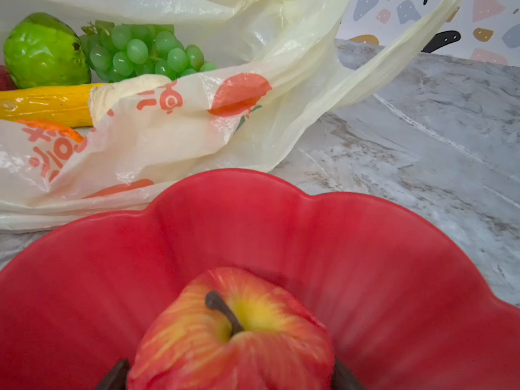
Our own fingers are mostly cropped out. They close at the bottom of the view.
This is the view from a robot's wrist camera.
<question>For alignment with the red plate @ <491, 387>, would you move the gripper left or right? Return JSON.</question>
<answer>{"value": "right"}</answer>
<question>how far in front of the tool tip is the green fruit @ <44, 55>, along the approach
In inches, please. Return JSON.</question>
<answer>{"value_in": 7.9}</answer>
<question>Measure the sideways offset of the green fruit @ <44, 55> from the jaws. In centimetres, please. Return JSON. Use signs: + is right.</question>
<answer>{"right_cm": -16.1}</answer>
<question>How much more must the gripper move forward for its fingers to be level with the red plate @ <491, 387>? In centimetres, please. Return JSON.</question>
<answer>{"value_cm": 0.9}</answer>
